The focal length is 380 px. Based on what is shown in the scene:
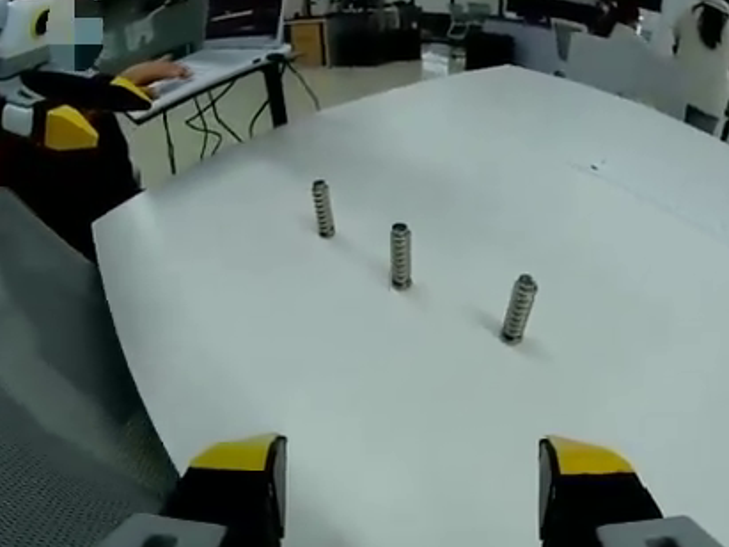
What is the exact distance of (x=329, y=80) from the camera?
153.57 inches

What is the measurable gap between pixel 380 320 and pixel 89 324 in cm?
31.5

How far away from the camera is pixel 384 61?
176.18 inches

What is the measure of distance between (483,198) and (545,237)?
9.1cm

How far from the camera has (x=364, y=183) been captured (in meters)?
0.446

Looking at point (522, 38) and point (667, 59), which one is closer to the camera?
point (667, 59)

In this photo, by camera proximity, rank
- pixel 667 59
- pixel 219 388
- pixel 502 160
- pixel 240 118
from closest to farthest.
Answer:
pixel 219 388 → pixel 502 160 → pixel 667 59 → pixel 240 118

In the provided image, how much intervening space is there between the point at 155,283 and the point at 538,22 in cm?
535.8

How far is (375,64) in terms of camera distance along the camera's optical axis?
443.7 centimetres

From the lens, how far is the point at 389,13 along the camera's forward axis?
14.117 ft

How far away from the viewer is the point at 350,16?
13.686ft

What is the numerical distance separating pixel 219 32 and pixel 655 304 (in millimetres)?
839

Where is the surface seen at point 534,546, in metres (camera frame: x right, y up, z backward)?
(0.087, -0.148, -0.148)

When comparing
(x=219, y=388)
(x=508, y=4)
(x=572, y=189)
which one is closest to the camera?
(x=219, y=388)

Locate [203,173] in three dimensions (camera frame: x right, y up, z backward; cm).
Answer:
(-25.3, 15.4, -53.1)

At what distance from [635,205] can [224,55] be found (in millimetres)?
686

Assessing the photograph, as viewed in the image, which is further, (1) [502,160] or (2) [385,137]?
(2) [385,137]

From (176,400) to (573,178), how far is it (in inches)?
19.86

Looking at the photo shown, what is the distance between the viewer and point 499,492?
0.578 feet

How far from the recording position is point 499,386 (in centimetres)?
22.9

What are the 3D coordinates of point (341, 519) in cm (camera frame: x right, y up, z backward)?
(-1.6, -13.6, -17.7)

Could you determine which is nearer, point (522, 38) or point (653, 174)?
point (653, 174)

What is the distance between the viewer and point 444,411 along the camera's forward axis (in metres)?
0.221
